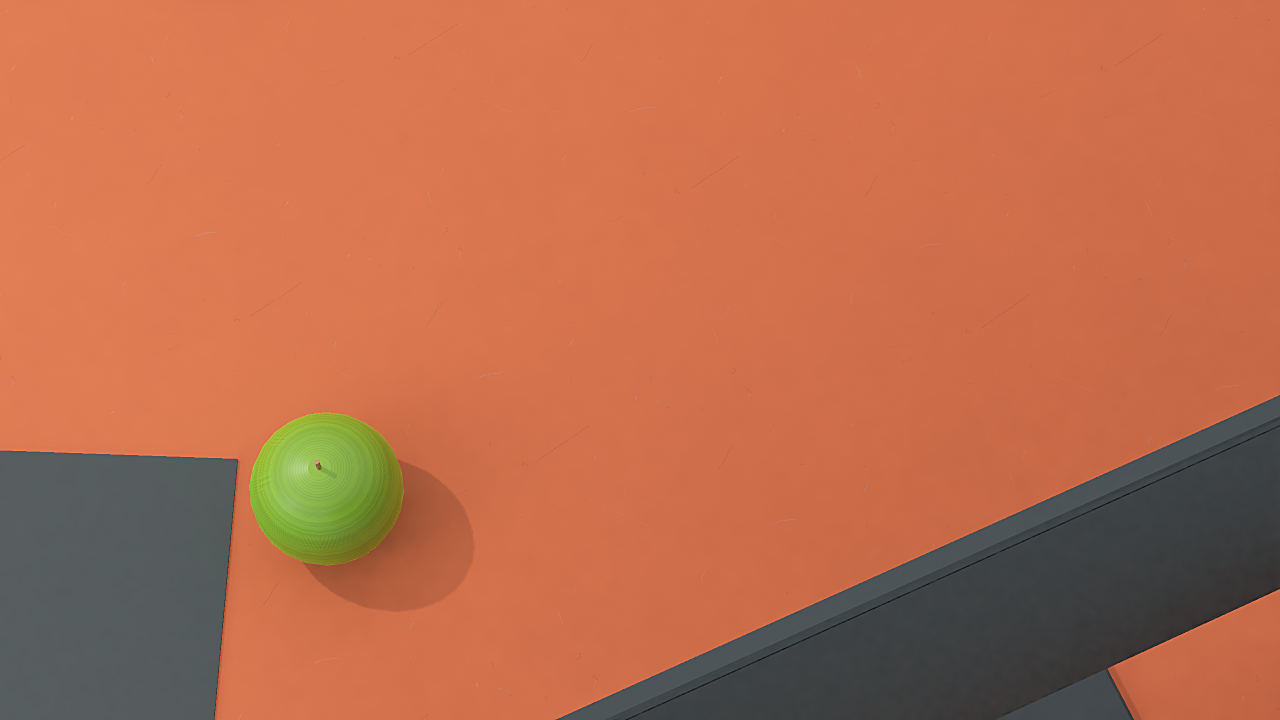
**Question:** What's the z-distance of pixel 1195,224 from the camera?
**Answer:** 1.49 m.

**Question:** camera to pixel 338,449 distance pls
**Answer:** 1.38 m.

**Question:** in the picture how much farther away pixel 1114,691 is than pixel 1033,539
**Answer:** 0.44 m.

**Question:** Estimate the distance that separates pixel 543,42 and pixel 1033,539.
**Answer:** 0.65 m.

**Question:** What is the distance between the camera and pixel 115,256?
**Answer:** 1.49 m.

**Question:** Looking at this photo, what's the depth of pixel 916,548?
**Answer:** 1.43 m.

